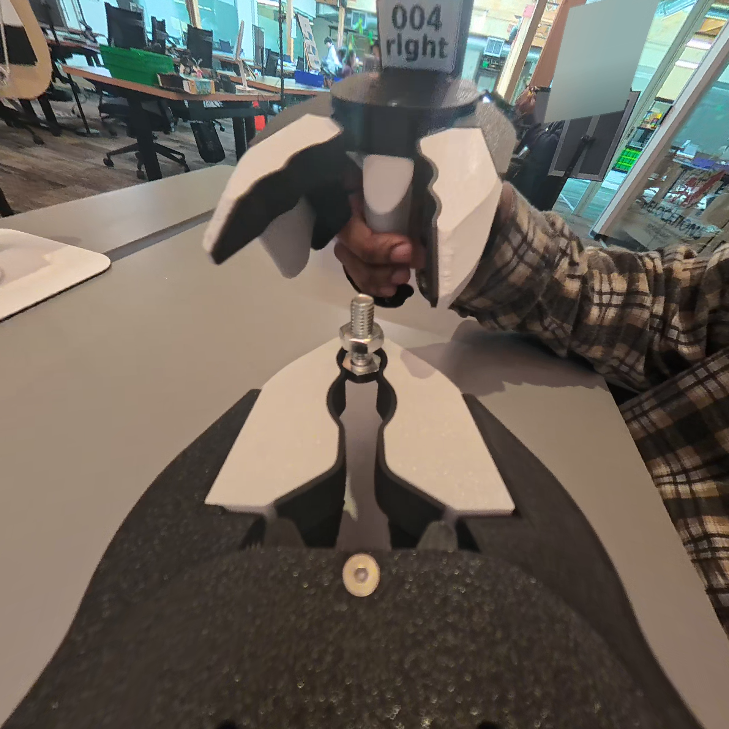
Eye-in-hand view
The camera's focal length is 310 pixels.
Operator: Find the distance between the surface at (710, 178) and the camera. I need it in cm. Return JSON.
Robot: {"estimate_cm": 252.3}
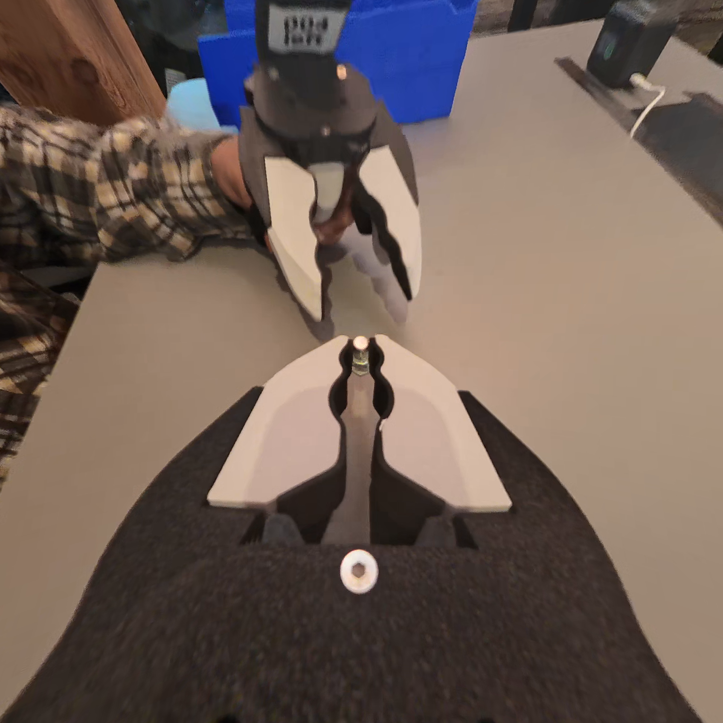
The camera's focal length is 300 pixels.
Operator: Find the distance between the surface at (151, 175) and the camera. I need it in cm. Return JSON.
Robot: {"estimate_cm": 25.8}
